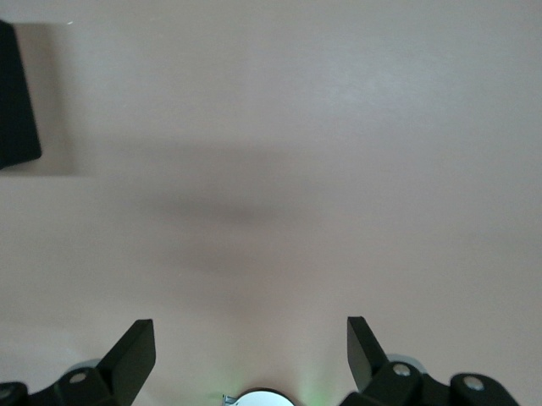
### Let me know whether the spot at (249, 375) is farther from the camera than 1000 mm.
no

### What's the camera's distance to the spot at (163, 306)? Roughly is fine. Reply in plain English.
The depth is 646 mm.

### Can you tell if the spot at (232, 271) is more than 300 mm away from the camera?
yes

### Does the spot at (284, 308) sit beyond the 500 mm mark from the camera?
yes

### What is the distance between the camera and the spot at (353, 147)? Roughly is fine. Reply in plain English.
Close to 530 mm.

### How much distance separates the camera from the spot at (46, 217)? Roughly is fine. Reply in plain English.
Estimated at 621 mm.

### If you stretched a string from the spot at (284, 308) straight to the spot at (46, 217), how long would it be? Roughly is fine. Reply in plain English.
Roughly 487 mm.

